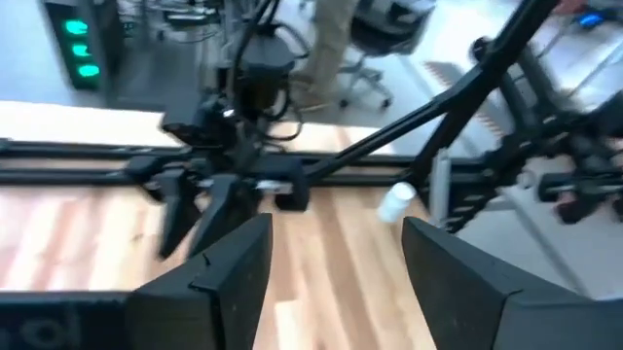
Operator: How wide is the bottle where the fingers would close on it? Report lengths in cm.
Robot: 4.2 cm
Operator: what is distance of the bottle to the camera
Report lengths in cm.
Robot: 54.1 cm
